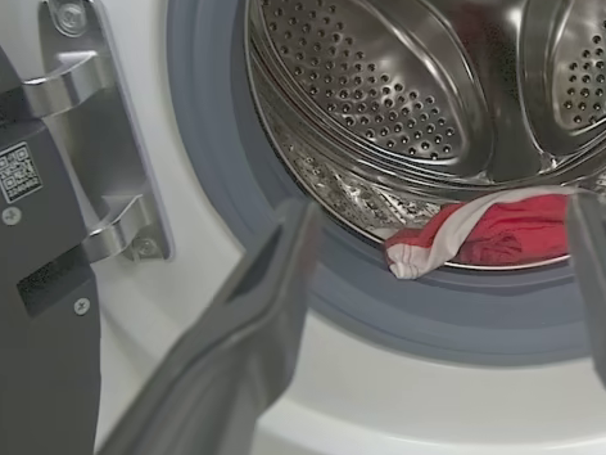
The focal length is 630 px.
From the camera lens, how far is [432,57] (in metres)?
0.674

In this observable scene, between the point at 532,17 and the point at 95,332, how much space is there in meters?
0.520

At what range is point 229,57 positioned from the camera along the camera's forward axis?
0.317 m

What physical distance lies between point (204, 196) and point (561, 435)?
27.5cm

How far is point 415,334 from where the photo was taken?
38.7cm

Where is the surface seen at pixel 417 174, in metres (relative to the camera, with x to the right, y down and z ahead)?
(0.134, -0.062, 0.747)

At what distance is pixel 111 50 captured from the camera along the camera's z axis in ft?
1.055

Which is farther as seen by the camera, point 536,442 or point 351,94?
point 351,94

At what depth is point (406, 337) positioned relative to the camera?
38.8cm

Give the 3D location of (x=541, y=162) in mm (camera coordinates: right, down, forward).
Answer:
(279, -75, 717)

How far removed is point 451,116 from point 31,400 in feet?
1.715

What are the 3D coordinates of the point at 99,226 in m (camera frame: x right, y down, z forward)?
(-0.097, -0.001, 0.343)

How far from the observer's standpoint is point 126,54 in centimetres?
32.5

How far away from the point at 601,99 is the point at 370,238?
1.257 feet

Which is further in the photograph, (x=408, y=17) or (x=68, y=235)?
(x=408, y=17)

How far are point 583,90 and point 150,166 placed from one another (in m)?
0.508

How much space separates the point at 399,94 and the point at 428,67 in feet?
0.154

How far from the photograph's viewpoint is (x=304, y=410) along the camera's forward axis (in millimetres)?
433

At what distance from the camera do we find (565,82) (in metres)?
0.661

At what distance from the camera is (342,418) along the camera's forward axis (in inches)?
17.04

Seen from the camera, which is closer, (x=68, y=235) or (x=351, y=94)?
(x=68, y=235)
